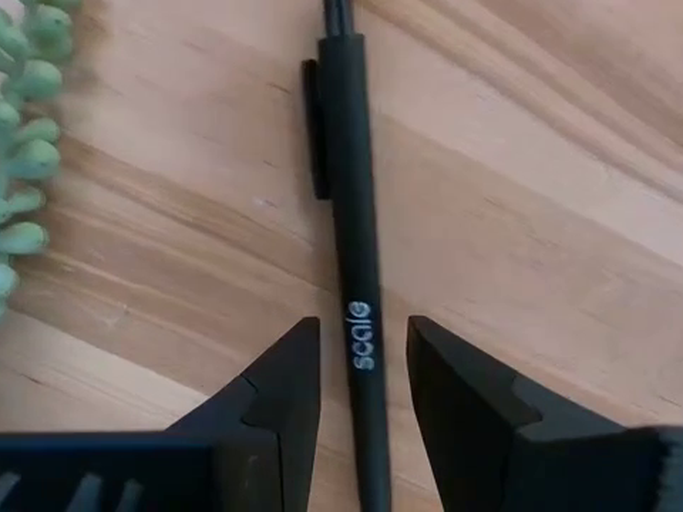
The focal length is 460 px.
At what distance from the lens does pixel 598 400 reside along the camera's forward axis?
12.6cm

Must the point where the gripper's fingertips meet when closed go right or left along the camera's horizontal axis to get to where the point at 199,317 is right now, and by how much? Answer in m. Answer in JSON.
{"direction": "left", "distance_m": 0.044}

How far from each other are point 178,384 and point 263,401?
2.91 inches

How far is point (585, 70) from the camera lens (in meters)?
0.101

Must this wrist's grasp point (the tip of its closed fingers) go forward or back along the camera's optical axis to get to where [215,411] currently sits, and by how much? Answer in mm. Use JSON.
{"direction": "back", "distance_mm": 48}

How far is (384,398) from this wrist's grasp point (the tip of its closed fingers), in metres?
0.022

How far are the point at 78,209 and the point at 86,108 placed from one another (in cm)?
2.5

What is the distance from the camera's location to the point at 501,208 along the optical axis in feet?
0.366

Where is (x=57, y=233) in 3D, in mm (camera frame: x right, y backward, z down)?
(-72, -113, -6)

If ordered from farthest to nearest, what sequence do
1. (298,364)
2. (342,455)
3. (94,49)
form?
(342,455)
(94,49)
(298,364)

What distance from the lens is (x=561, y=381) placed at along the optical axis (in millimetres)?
124

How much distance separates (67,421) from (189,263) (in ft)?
0.219

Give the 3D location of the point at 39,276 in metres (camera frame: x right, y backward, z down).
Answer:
(-0.080, -0.117, 0.005)

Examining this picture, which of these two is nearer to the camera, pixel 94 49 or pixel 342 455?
pixel 94 49

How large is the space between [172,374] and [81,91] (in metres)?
0.076

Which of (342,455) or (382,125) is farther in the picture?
(342,455)

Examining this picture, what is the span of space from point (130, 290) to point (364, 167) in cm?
6.9

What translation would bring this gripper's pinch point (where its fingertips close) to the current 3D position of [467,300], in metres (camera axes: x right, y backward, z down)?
(0.025, -0.008, -0.007)

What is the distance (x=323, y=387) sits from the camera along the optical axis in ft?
0.415

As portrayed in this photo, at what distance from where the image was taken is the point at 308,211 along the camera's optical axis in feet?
0.361

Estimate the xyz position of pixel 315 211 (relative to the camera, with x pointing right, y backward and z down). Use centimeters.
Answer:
(-0.6, -11.0, -1.1)

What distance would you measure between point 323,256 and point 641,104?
7.9 cm

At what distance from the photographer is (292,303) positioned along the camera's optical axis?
118mm

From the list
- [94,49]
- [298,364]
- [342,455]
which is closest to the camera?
[298,364]

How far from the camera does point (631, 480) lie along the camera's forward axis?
0.041 m

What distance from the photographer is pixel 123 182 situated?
10.9cm
